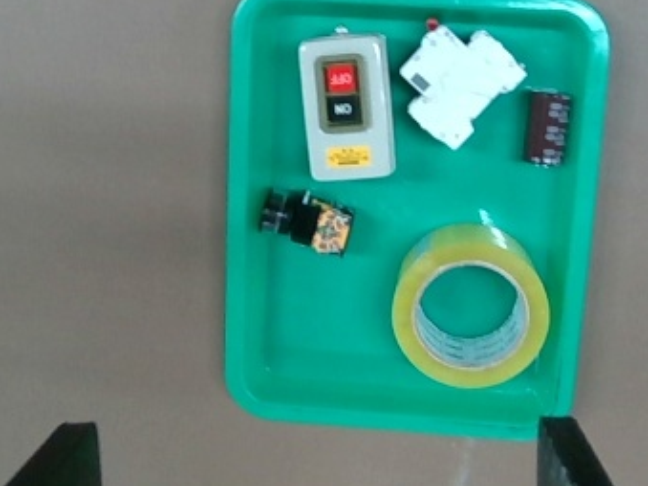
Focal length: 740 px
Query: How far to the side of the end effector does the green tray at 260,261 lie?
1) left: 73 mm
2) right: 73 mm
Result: 1) left: 73 mm
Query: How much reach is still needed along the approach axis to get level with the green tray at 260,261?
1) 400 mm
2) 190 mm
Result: 1) 400 mm
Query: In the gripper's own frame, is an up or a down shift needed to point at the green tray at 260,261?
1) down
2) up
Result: 1) down
